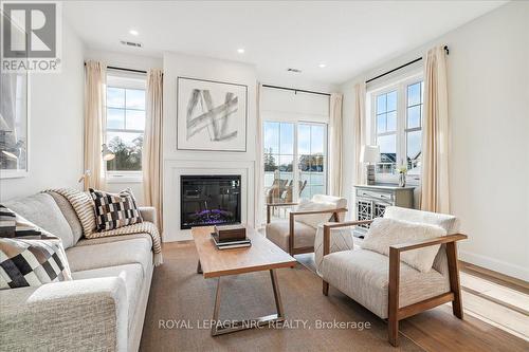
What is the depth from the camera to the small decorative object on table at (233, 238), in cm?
214.8
